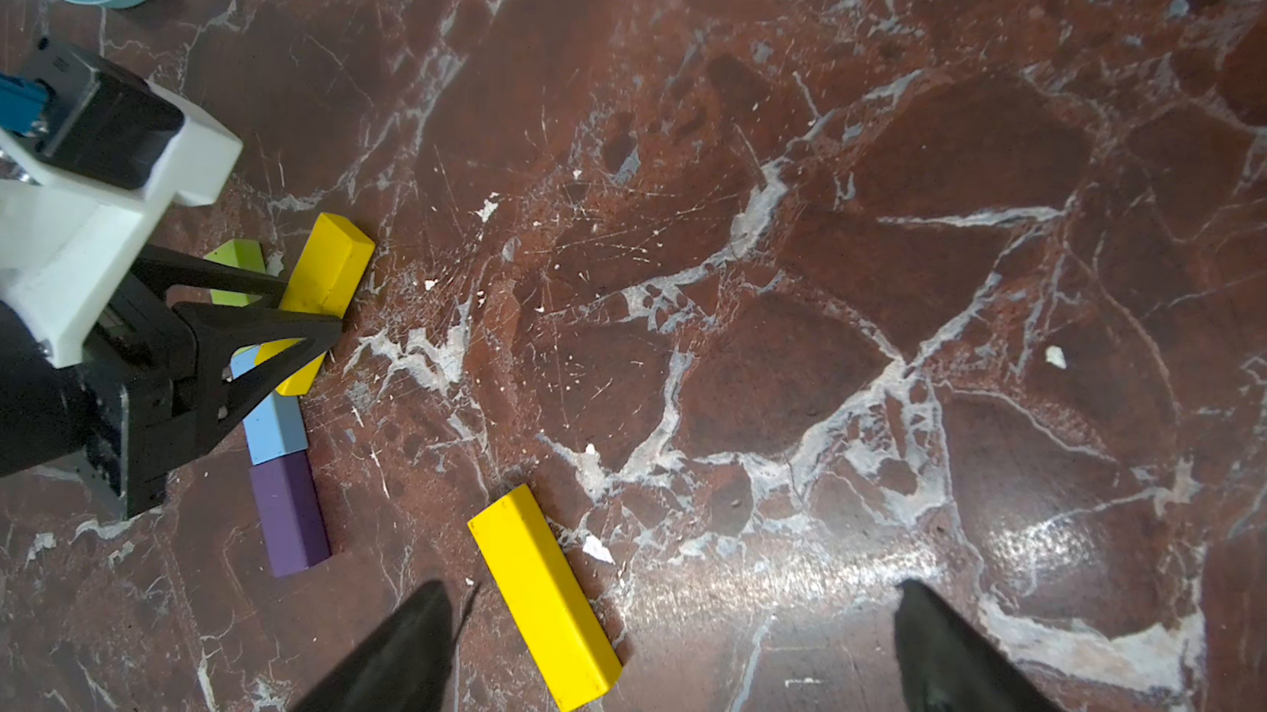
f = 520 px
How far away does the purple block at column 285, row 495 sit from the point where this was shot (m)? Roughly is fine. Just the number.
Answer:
0.29
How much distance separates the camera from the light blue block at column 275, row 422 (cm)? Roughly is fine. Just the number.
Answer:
29
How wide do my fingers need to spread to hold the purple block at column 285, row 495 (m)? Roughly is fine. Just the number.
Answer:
0.03
